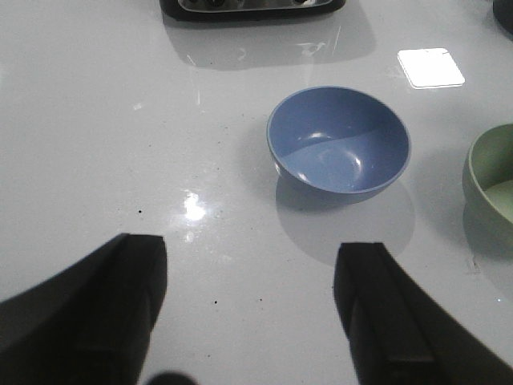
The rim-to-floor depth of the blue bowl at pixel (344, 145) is 53 millimeters.
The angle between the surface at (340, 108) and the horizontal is 65 degrees.
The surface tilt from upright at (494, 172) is 42 degrees.
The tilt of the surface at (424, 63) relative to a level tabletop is 0 degrees.
